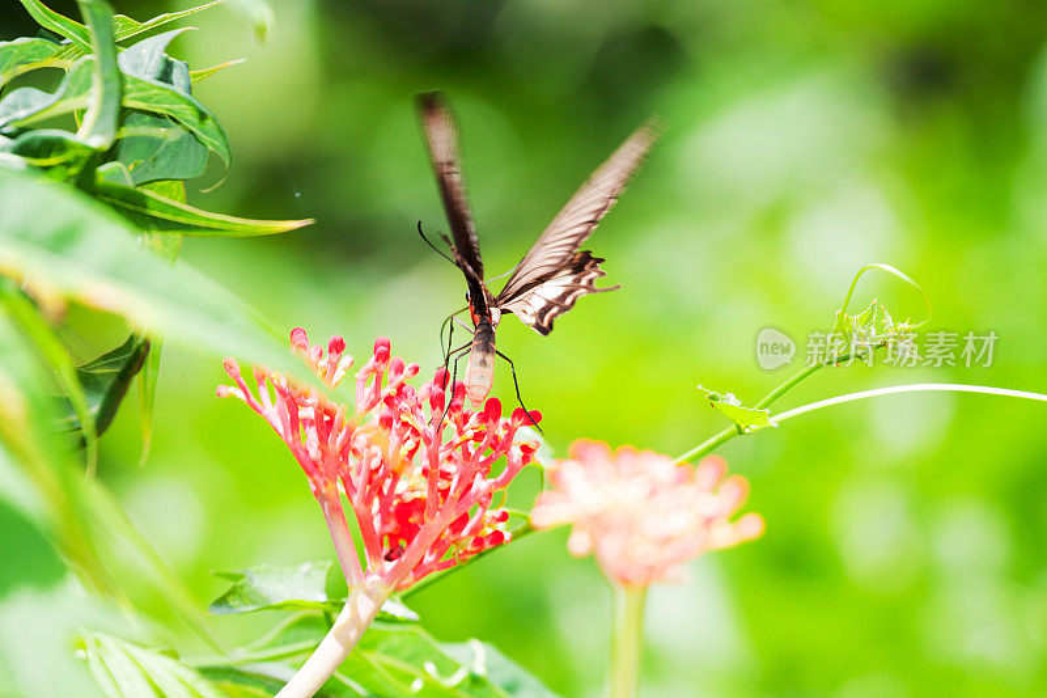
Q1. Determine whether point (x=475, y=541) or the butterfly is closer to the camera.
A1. point (x=475, y=541)

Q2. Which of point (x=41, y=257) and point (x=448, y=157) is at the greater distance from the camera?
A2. point (x=448, y=157)

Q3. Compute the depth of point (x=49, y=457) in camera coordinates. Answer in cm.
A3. 13.6 cm

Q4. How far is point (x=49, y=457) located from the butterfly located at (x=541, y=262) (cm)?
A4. 13.5 cm

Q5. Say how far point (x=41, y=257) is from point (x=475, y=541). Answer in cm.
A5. 8.6 cm

